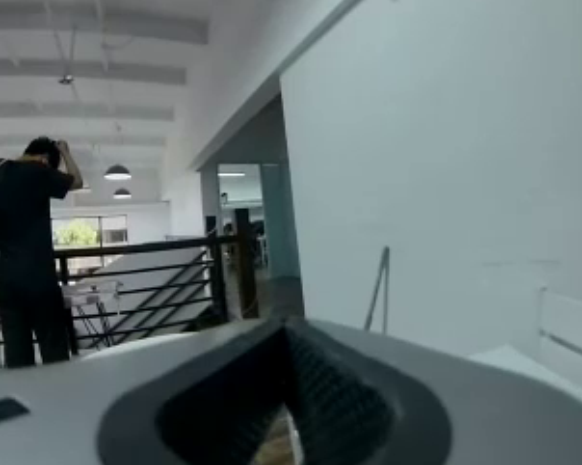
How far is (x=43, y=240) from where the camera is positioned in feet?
4.484

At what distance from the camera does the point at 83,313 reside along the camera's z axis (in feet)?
6.625

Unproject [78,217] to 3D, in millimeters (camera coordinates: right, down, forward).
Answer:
(-4237, -155, 5086)

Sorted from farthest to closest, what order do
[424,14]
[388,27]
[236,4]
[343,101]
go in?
[236,4] → [343,101] → [388,27] → [424,14]

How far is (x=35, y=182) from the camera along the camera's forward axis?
127.8 centimetres

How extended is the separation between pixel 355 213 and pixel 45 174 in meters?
1.688

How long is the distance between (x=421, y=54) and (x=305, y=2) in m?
0.907

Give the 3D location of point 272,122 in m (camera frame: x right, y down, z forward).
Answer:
(-0.259, -1.534, 3.880)

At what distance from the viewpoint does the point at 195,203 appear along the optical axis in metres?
4.947

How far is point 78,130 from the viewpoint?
4.716 meters

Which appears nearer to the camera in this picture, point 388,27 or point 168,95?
point 388,27

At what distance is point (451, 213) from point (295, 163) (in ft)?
3.445

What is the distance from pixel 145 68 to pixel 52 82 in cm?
153.9

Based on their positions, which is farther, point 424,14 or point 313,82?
point 313,82

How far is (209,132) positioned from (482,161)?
10.088 feet

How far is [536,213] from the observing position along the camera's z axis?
685mm

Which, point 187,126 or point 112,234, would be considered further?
point 112,234

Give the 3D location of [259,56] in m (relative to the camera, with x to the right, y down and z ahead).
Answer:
(-0.242, -1.309, 1.923)

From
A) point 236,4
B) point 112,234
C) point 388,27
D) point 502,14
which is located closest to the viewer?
point 502,14

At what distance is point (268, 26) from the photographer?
1757mm

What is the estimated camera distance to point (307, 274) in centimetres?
177.9

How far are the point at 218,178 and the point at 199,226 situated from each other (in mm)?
902

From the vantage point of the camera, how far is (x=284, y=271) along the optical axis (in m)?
5.207
